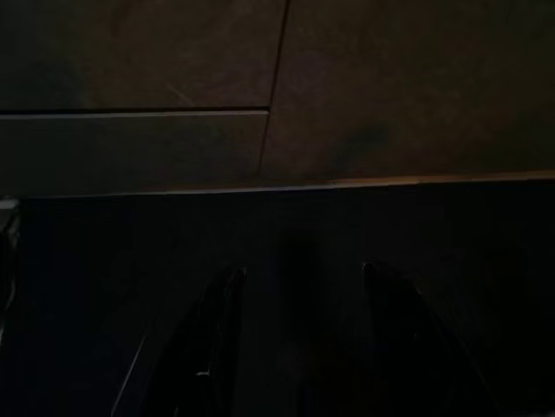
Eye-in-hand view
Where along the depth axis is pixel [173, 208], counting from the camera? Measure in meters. 0.73 meters.
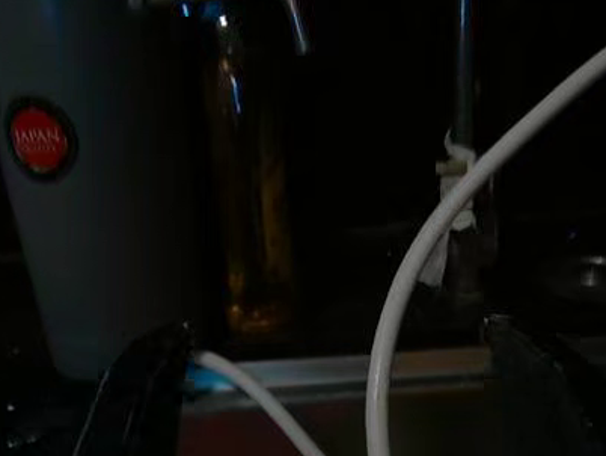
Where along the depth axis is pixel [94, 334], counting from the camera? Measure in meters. 0.39 meters.
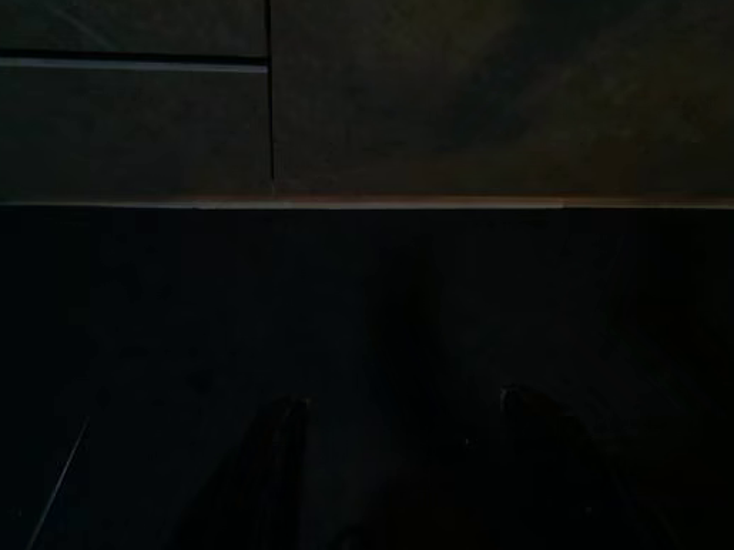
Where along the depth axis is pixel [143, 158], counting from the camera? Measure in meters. 0.50 meters.
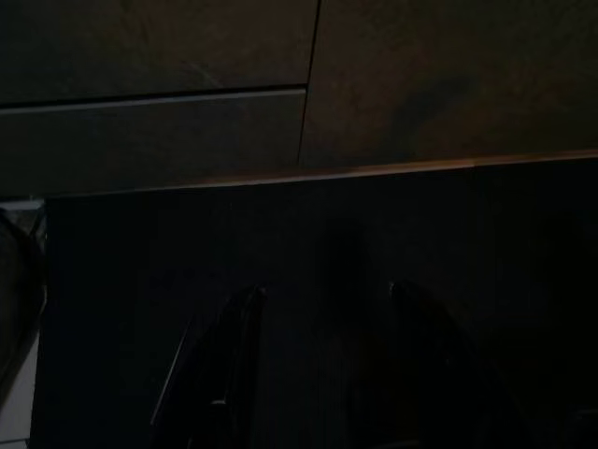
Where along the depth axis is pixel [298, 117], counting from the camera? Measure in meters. 0.46 meters.
